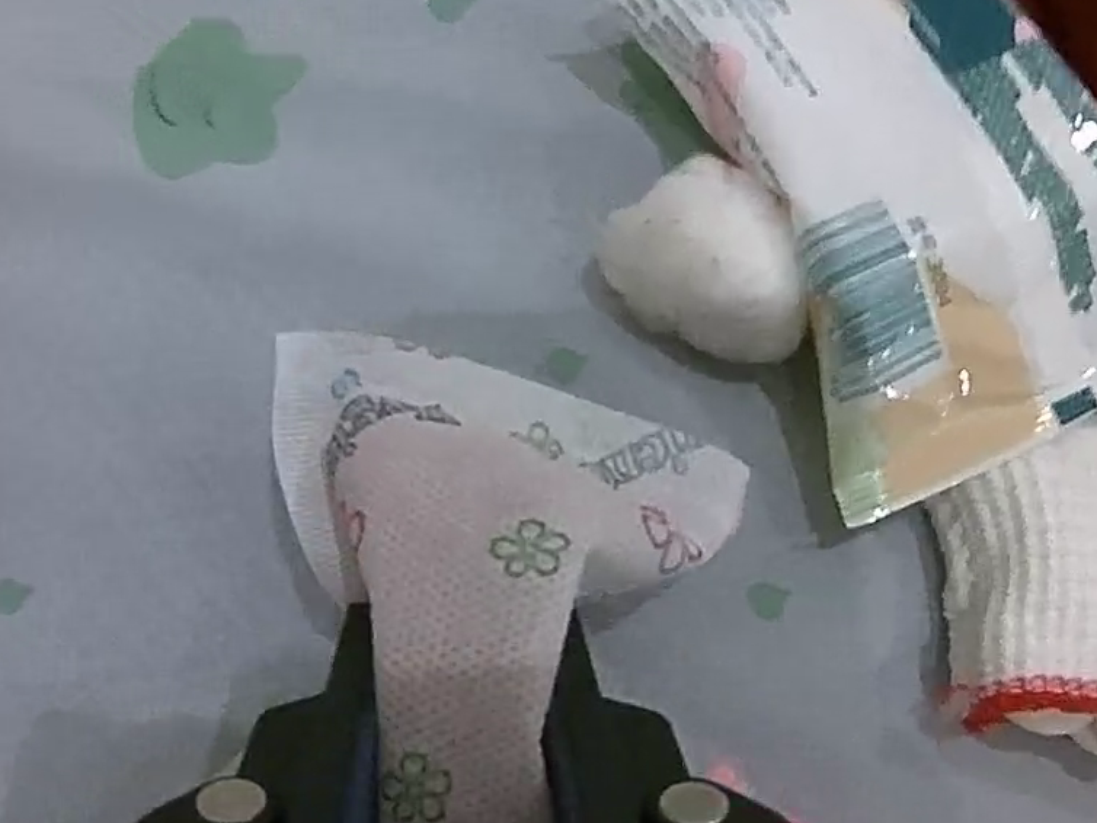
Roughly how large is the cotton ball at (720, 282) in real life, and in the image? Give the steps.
Physical size ≈ 4.2 cm
Edge pixels: (650, 189), (781, 362)
Size in the image = √((781 − 650)² + (362 − 189)²) = 217 px
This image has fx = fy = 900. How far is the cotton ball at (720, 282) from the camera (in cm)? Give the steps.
Distance from the camera = focal length × physical size ÷ size in the image = 900 × 4.2 ÷ 217 = 17.4 cm
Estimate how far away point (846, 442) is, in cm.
15.3
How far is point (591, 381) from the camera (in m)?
0.173
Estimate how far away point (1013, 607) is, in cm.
12.7
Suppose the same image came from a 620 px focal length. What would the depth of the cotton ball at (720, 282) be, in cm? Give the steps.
Distance from the camera = focal length × physical size ÷ size in the image = 620 × 4.2 ÷ 217 = 12.0 cm
